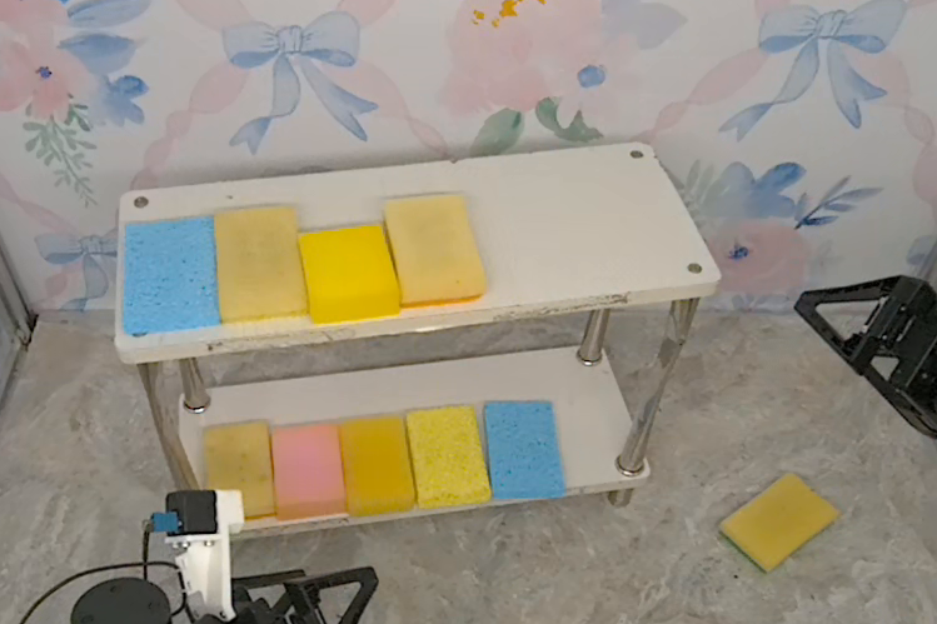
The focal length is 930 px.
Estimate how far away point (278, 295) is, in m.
0.74
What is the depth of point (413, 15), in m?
0.95
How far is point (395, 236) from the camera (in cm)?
78.1
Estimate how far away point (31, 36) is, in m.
0.97
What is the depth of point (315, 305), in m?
0.74
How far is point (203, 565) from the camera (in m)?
0.65
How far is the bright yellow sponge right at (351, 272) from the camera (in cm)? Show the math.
Opposite edges: (305, 279), (397, 266)
Real size ≈ 7.4 cm
Apparent size = √((397 - 305)² + (279 - 266)²) = 93 px
Depth = focal length × real size / apparent size = 930 × 7.4 / 93 = 74.0 cm
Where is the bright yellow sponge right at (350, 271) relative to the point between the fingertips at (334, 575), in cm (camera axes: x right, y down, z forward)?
1.1, -23.9, 2.6
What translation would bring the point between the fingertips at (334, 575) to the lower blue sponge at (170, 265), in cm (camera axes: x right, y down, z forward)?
-13.8, -24.7, 4.4
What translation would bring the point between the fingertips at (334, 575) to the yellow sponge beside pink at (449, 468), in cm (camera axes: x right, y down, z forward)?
9.9, -6.8, 26.5
